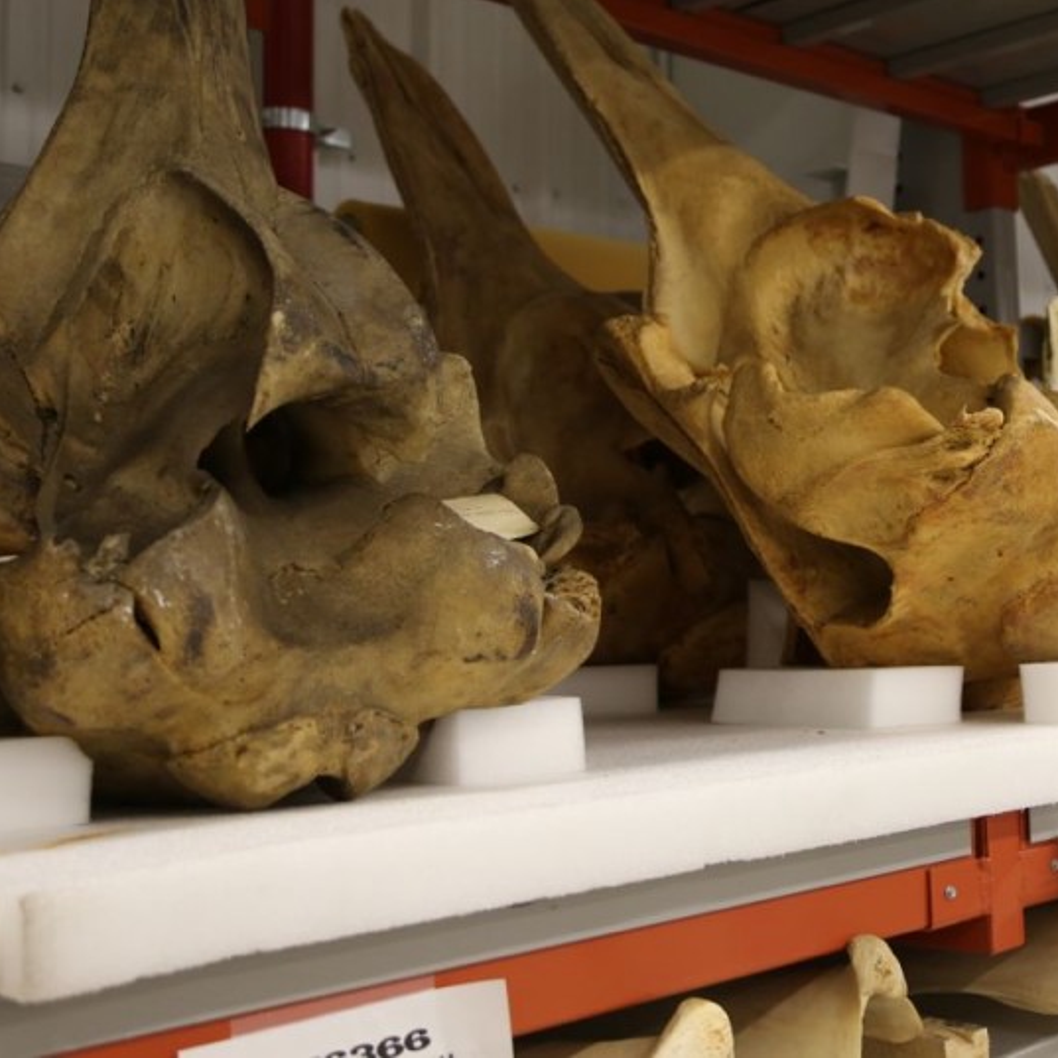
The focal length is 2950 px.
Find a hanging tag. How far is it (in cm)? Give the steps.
Position in the image: (387, 1029)
Edges: (178, 1053), (509, 1017)
Span in pixels = √((509 − 178)² + (1053 − 1017)²) = 333 px
Real span ≈ 18.1 cm
Depth = focal length × real span / span in pixels = 2950 × 18.1 / 333 = 160.3 cm
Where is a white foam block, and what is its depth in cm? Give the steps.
Position in the image: (840, 698)
Edges: (716, 700), (960, 696)
Span in pixels = √((960 − 716)² + (700 − 696)²) = 244 px
Real span ≈ 17.8 cm
Depth = focal length × real span / span in pixels = 2950 × 17.8 / 244 = 215.2 cm
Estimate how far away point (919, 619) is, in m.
2.160
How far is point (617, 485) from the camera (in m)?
2.368
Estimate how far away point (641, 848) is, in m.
1.692
